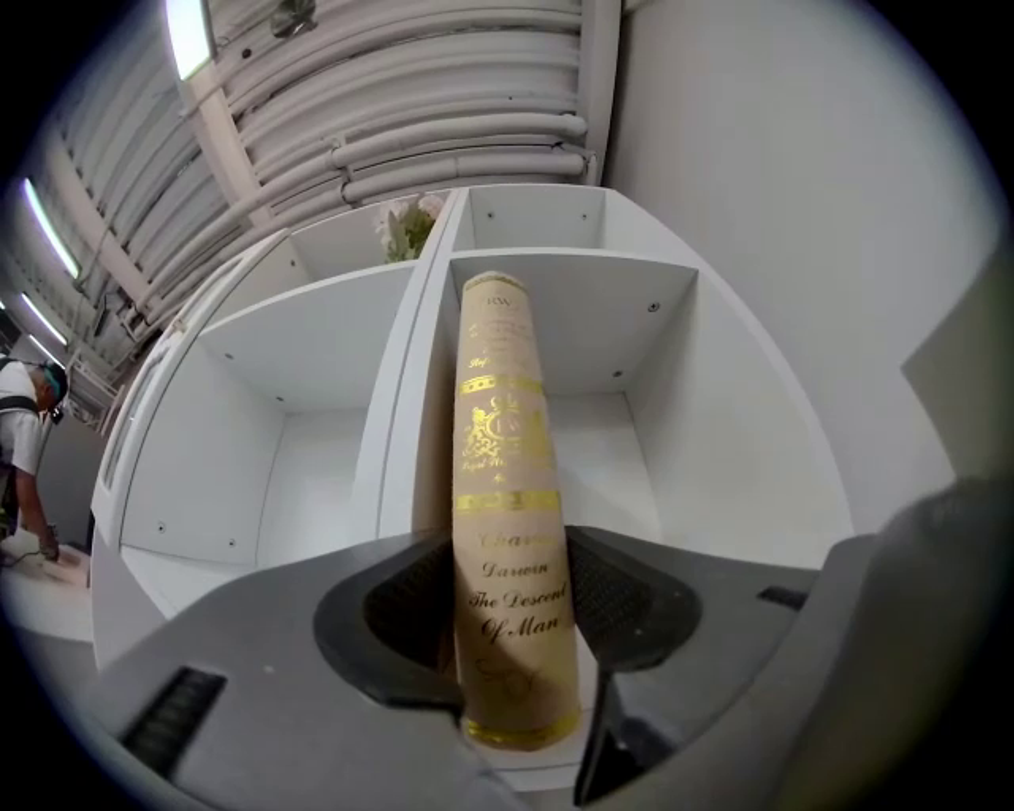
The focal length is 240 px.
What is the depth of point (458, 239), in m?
0.254
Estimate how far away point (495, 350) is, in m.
0.112
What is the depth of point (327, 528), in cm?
30.6
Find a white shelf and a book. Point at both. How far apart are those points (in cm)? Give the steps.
White shelf: pixel (666, 412), depth ≈ 30.0 cm
Book: pixel (503, 460), depth ≈ 9.4 cm
Gap across the image ≈ 22.2 cm
Depth gap = 30.0 − 9.4 = 20.6 cm
Distance = √(gap across the image² + depth gap²) = √(22.2² + 20.6²) = 30.3 cm
